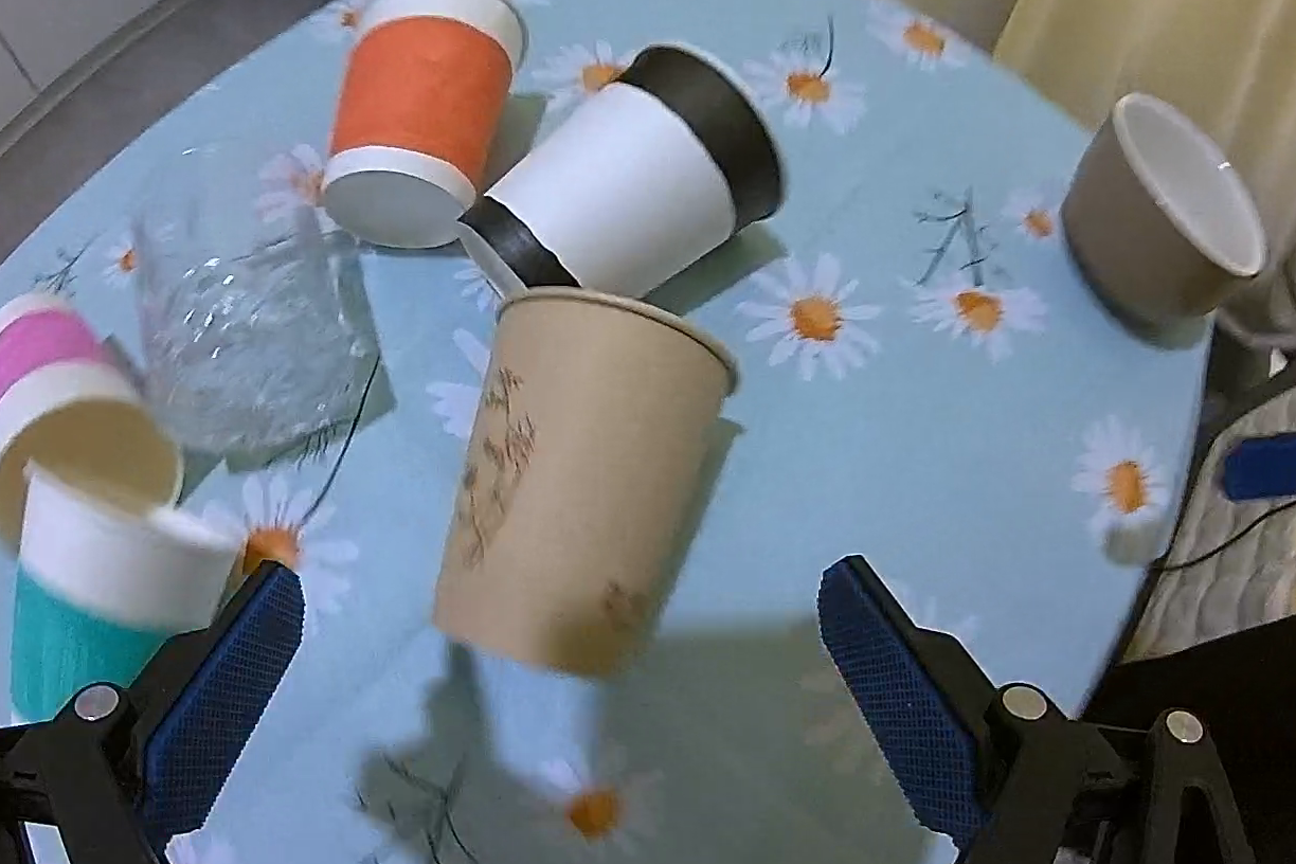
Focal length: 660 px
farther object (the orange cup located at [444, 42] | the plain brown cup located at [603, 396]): orange cup
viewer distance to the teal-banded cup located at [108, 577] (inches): 5.2
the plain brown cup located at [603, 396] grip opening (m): 0.057
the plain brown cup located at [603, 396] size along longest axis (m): 0.087
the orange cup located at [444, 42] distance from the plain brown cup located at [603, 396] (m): 0.147
